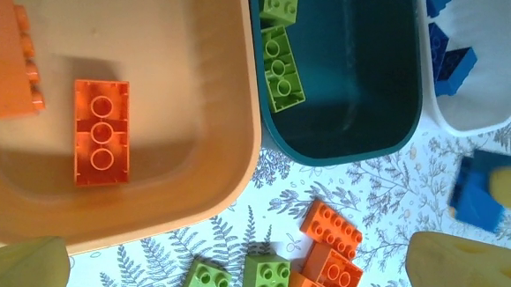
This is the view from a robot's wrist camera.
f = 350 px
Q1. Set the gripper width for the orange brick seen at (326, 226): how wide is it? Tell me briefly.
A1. Around 1.1 inches, I'd say.

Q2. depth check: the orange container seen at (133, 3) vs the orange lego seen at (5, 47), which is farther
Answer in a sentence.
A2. The orange container sits farther back.

